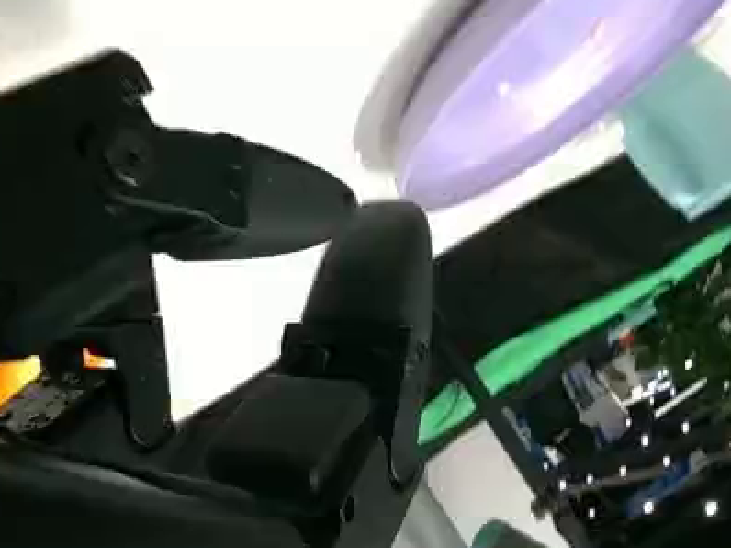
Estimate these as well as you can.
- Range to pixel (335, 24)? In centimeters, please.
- ~23.7 cm.
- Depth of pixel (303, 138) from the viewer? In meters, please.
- ~0.290 m.
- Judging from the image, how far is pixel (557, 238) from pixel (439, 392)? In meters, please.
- ~0.261 m.
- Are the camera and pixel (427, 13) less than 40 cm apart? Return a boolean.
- True
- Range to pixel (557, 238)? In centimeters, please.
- ~99.2 cm.
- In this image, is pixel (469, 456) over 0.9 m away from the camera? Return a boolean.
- True
